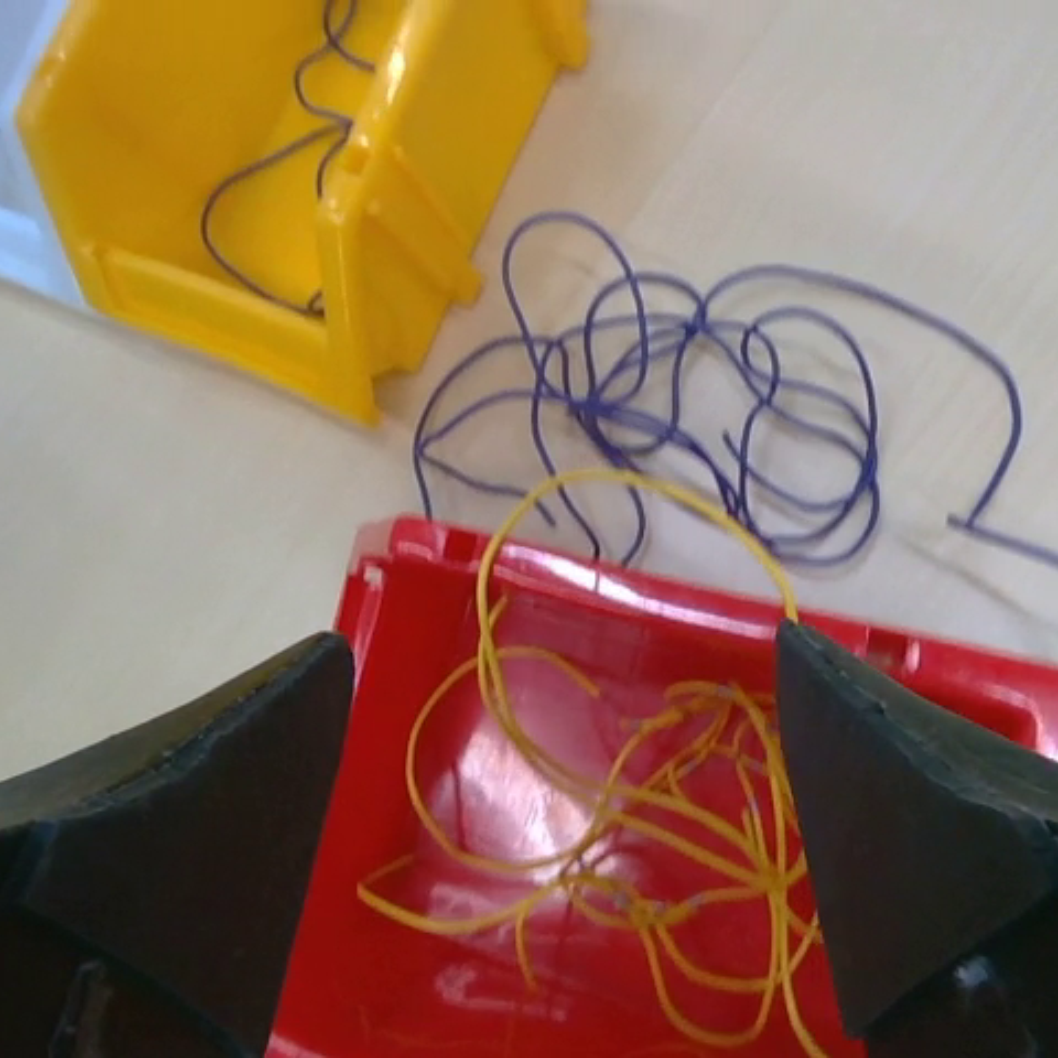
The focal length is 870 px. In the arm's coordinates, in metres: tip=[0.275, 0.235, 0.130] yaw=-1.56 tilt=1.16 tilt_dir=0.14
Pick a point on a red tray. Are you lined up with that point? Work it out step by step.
Red tray: pixel (378, 990)
Where the gripper would land, going straight down: (673, 695)
Gap right in the image ≈ -0.076 m
Gap up in the image ≈ -0.075 m
Image right, in the arm's axes = (cos(yaw), sin(yaw)) = (cos(-1.56), sin(-1.56)) = (0.011, -1.000)
Image up, in the arm's axes = (-sin(yaw), cos(yaw)) = (1.000, 0.011)
Move = gap right × image right + gap up × image up = -0.076 × (0.011, -1.000) + (-0.075) × (1.000, 0.011) = (-0.076, 0.075) m
Target = tip + move = (0.275, 0.235) + (-0.076, 0.075) = (0.199, 0.310) m
Length of the move = √((-0.076)² + 0.075²) = 0.107 m
Lined up (within 0.02 m)? 0.107 ≥ 0.02, so no
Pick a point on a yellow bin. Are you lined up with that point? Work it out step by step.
Yellow bin: pixel (157, 98)
Where the gripper would land, going straight down: (673, 695)
Gap right in the image ≈ -0.150 m
Gap up in the image ≈ 0.190 m
Image right, in the arm's axes = (cos(yaw), sin(yaw)) = (cos(-1.56), sin(-1.56)) = (0.011, -1.000)
Image up, in the arm's axes = (-sin(yaw), cos(yaw)) = (1.000, 0.011)
Move = gap right × image right + gap up × image up = -0.150 × (0.011, -1.000) + 0.190 × (1.000, 0.011) = (0.188, 0.152) m
Target = tip + move = (0.275, 0.235) + (0.188, 0.152) = (0.463, 0.387) m
Length of the move = √(0.188² + 0.152²) = 0.242 m
Lined up (within 0.02 m)? 0.242 ≥ 0.02, so no
